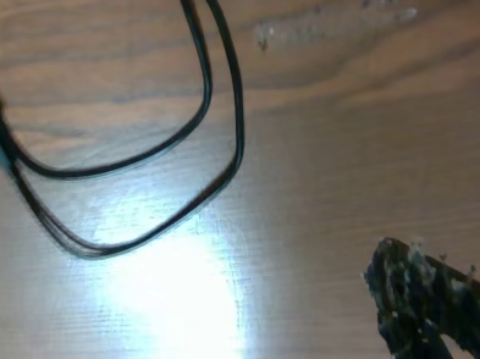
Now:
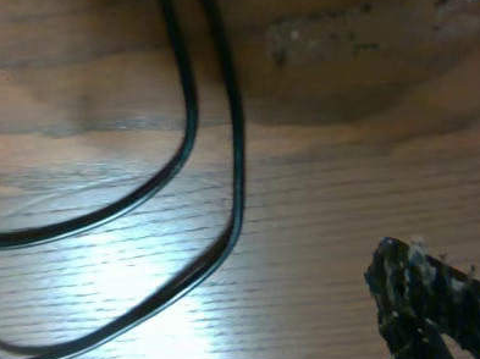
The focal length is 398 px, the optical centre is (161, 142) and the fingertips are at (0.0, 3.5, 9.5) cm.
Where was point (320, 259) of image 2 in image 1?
[296, 177]
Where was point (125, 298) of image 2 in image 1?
[167, 209]
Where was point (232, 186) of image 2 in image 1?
[235, 130]
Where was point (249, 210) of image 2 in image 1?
[247, 147]
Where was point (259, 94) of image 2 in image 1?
[251, 70]
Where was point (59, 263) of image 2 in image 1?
[123, 186]
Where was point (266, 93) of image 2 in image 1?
[255, 69]
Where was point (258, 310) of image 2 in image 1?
[256, 214]
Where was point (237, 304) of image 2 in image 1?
[242, 210]
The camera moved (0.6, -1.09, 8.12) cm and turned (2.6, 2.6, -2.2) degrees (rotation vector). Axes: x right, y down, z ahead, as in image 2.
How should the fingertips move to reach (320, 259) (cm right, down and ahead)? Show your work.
Match in image 1: (296, 177)
Lens distortion: small
Without the rotation = (296, 177) rotated by (-2.6, -2.6, 2.2) degrees = (275, 199)
Shift in y = 199 - 259 = -60 px
Pixels from centre = 199 - 142 = 57 px
Depth = (focal length × move down - pixels from centre × move ahead) / shift = (398 × (-1.09) - 57 × 8.12) / (-60) = (-433.82 - 462.84) / (-60) = -896.66 / (-60) = 14.9 cm
Right of the camera = (x - centre x) × depth / focal length = (320 - 161) × 14.9 / 398 = 6.0 cm
Down from the camera = (y - centre y) × depth / focal length = (259 - 142) × 14.9 / 398 = 4.4 cm
Offset = (right, down, depth) - fingertips = (6.0, 4.4, 14.9) - (0.0, 3.5, 9.5) = (6.0, 0.9, 5.4) cm
Between the fingers? no
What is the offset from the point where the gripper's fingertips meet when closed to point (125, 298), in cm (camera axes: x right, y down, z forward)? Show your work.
Match in image 1: (167, 209)
Lens distortion: small
Without the rotation = (167, 209) rotated by (-2.6, -2.6, 2.2) degrees = (146, 228)
Shift in y = 228 - 298 = -70 px
Pixels from centre = 228 - 142 = 86 px
Depth = (focal length × move down - pixels from centre × move ahead) / shift = (398 × (-1.09) - 86 × 8.12) / (-70) = (-433.82 - 698.32) / (-70) = -1132.14 / (-70) = 16.2 cm
Right of the camera = (x - centre x) × depth / focal length = (125 - 161) × 16.2 / 398 = -1.5 cm
Down from the camera = (y - centre y) × depth / focal length = (298 - 142) × 16.2 / 398 = 6.3 cm
Offset = (right, down, depth) - fingertips = (-1.5, 6.3, 16.2) - (0.0, 3.5, 9.5) = (-1.5, 2.8, 6.7) cm
Between the fingers? no
